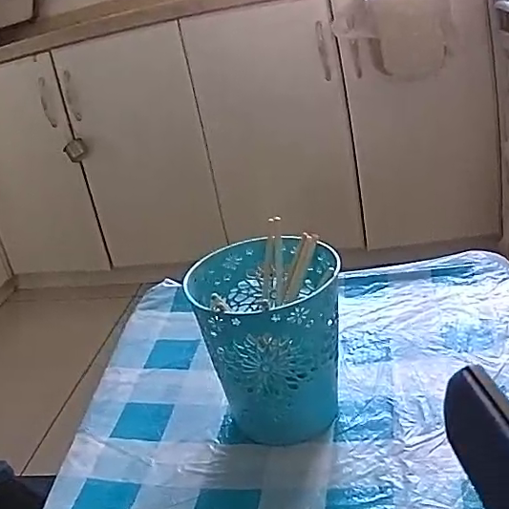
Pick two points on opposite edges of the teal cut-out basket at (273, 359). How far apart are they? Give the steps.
True size ≈ 18.9 cm
Edges: (259, 442), (262, 238)
Size in pixels = √((262 - 259)² + (442 - 238)²) = 204 px
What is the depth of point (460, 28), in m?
1.21
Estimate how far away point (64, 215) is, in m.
1.68
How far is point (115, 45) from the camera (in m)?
1.43
